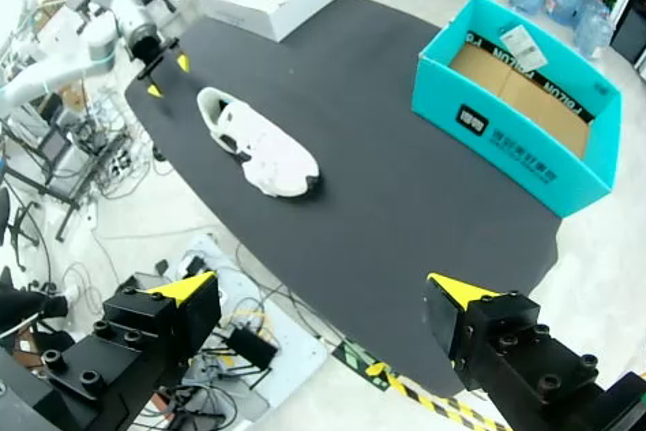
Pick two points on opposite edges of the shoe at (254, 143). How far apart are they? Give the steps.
Physical span: about 9.1 cm
Edge pixels: (240, 161), (271, 122)
Span in the image = sqrt((271 - 240)^2 + (161 - 122)^2) = 50 px
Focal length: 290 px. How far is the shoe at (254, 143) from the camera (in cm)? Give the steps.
Distance from the camera = focal length * physical span / span in the image = 290 * 9.1 / 50 = 52.8 cm
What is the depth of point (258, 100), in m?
0.636
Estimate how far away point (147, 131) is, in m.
0.666
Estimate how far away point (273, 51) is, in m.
0.695
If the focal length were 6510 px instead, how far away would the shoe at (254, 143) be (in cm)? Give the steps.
Distance from the camera = focal length * physical span / span in the image = 6510 * 9.1 / 50 = 1184.8 cm
